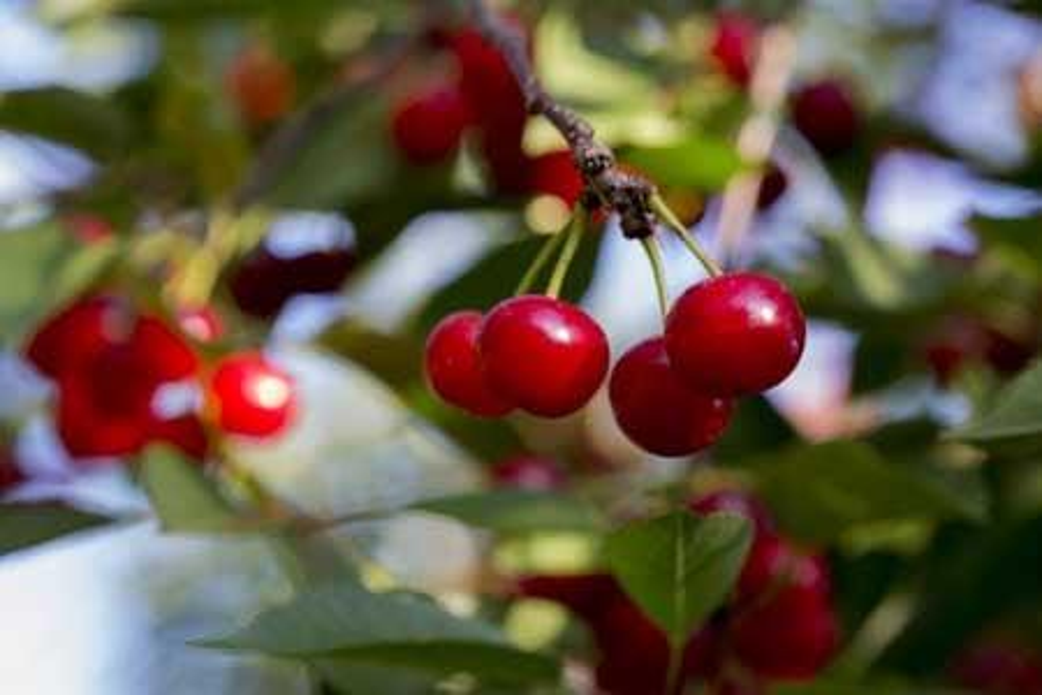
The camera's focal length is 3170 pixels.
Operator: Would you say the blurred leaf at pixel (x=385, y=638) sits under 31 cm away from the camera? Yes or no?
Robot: No
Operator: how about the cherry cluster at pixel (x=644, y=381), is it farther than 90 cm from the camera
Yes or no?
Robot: No
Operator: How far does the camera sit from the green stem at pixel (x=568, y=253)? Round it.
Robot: 46 cm or so.
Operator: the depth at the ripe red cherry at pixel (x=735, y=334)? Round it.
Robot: It's about 44 cm away.
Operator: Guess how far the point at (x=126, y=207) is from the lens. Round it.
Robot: Close to 70 cm.
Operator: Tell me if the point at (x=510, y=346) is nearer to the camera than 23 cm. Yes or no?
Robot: No
